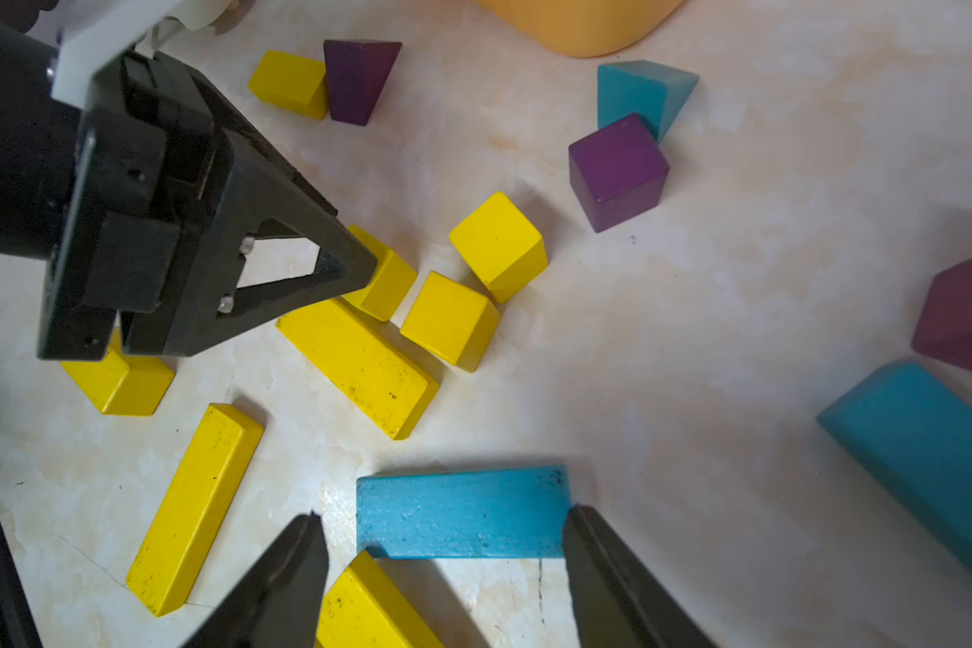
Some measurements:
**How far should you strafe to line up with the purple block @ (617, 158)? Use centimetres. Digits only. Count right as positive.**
6.9

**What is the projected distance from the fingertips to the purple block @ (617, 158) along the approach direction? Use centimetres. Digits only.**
11.0

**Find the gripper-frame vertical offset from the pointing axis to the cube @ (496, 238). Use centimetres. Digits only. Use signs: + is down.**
-3.4

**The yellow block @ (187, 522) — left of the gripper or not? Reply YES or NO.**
YES.

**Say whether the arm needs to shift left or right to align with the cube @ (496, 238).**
right

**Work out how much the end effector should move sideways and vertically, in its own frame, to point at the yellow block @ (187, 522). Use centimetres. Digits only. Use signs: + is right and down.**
-12.9, 9.4

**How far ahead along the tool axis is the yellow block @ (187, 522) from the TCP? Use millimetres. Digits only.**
72

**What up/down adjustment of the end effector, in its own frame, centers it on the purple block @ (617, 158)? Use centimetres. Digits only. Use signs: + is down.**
-6.4

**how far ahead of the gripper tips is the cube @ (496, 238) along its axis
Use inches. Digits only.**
4.0

